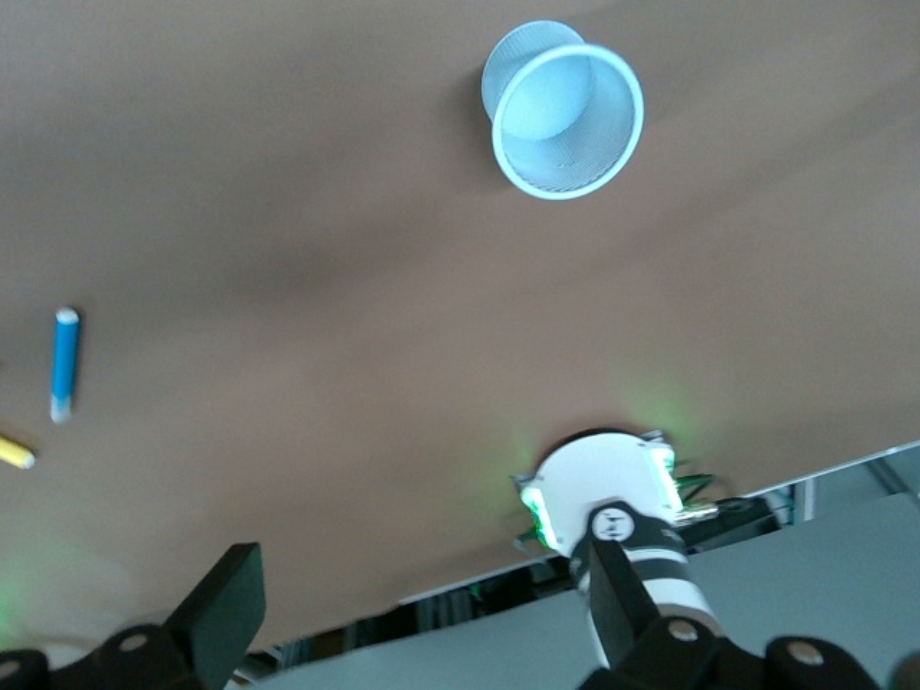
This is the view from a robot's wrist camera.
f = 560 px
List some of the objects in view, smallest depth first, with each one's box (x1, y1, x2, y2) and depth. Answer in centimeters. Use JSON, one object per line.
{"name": "light blue mesh cup", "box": [482, 20, 644, 200], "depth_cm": 40.3}
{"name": "blue marker", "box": [50, 308, 80, 424], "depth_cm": 46.3}
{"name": "yellow marker", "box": [0, 437, 34, 469], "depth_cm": 55.7}

